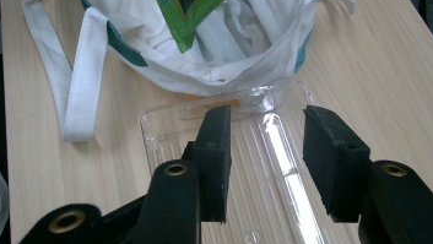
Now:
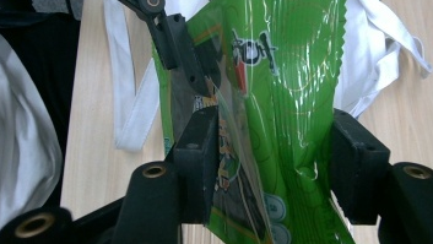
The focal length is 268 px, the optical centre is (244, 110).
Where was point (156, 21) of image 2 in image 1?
moved
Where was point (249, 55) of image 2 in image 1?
moved
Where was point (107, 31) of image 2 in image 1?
[33, 38]
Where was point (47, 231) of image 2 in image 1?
on the gripper
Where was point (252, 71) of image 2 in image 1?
moved
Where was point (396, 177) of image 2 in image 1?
on the gripper
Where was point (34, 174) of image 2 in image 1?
out of view
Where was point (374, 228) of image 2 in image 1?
hidden
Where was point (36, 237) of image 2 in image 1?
on the gripper
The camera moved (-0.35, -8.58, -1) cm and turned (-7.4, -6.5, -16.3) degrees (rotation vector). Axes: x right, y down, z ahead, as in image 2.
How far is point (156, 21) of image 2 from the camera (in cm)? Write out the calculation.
In image 1: it moved, so can't triangulate
Depth by eye ≈ 11.7 cm
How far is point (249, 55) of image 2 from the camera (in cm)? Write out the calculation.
In image 1: it moved, so can't triangulate
Depth by eye ≈ 7.5 cm
